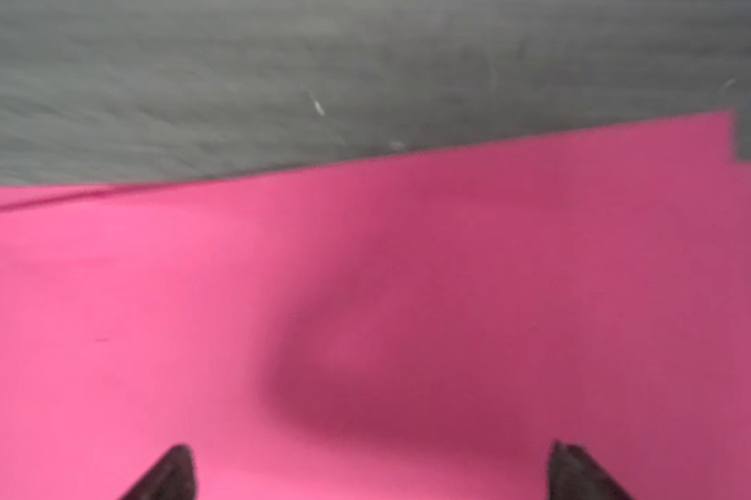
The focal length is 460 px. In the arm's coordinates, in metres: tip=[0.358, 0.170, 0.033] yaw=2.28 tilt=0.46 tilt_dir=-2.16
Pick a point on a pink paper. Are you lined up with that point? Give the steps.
Pink paper: pixel (361, 326)
Going straight down, the gripper lands at: (401, 418)
Offset right in the image ≈ -0.010 m
Offset up in the image ≈ 0.022 m
Image right, in the arm's axes = (cos(yaw), sin(yaw)) = (cos(2.28), sin(2.28)) = (-0.651, 0.759)
Image up, in the arm's axes = (-sin(yaw), cos(yaw)) = (-0.759, -0.651)
Move = offset right × image right + offset up × image up = -0.010 × (-0.651, 0.759) + 0.022 × (-0.759, -0.651) = (-0.010, -0.022) m
New position = tip + move = (0.358, 0.170) + (-0.010, -0.022) = (0.348, 0.148) m
Length of the move = √((-0.010)² + (-0.022)²) = 0.024 m
Lined up (within 0.02 m)? 0.024 ≥ 0.02, so no
